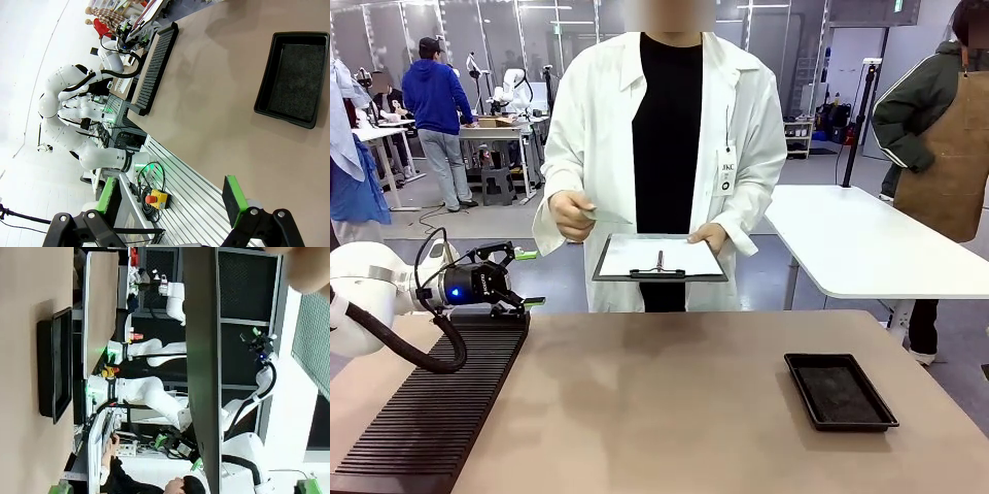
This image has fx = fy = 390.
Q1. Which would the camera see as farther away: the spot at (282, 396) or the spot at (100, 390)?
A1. The spot at (282, 396).

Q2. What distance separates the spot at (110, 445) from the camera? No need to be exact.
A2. Around 2.6 meters.

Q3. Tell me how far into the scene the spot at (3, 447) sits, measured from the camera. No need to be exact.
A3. Around 0.5 meters.

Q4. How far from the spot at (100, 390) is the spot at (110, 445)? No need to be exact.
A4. Around 0.8 meters.

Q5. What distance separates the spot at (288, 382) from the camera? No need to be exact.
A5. Around 4.9 meters.

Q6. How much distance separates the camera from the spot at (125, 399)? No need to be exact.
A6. Around 1.9 meters.

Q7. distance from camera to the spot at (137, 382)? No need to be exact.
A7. Around 1.9 meters.

